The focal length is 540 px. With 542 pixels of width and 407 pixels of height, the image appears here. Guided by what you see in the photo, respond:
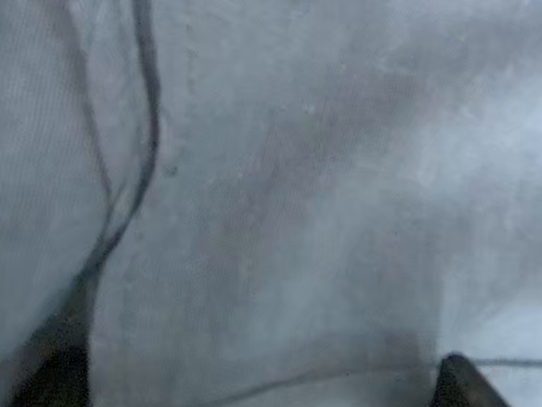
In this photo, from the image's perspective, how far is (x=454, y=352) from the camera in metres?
0.104

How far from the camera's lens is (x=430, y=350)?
0.104m

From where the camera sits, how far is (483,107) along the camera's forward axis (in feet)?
0.305

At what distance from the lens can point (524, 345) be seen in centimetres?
11.1
